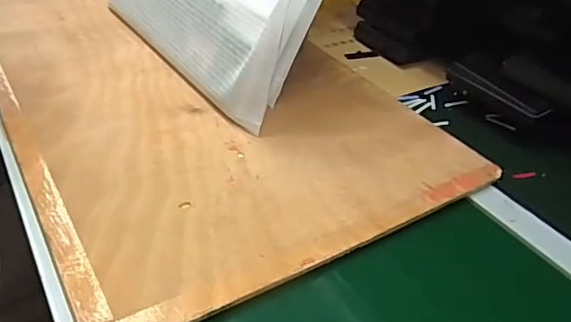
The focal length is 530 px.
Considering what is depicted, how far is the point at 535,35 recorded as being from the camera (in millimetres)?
712

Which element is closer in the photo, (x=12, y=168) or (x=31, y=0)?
(x=12, y=168)

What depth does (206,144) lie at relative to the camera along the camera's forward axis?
25.10 inches

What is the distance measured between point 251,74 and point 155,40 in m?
0.257

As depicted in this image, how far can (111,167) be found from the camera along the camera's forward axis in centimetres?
59.1

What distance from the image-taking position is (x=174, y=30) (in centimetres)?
76.6

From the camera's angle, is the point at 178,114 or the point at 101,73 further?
the point at 101,73

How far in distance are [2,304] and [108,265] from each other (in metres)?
0.414

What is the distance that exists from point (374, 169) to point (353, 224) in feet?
0.353

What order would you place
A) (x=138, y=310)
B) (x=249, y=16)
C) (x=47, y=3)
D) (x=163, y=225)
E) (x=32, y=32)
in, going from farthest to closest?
(x=47, y=3) → (x=32, y=32) → (x=249, y=16) → (x=163, y=225) → (x=138, y=310)

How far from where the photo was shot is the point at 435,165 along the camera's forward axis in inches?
25.63

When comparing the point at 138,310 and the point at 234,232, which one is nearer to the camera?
the point at 138,310

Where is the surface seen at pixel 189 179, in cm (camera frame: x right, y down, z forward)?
(-10.9, 2.0, 58.4)

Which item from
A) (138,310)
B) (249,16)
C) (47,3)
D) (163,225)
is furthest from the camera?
(47,3)

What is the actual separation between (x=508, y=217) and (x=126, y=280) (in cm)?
40.7

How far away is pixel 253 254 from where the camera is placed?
19.79 inches

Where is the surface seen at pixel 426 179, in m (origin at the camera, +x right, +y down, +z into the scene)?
(0.162, 0.020, 0.628)

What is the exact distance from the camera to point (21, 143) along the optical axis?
1.987 ft

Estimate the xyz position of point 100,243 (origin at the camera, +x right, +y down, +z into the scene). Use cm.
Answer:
(-17.7, 7.8, 49.2)

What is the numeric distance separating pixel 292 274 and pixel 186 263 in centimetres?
9.9

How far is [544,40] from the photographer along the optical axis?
2.347ft

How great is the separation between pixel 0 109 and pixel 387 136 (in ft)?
1.675

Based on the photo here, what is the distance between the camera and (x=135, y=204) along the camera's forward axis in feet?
1.790
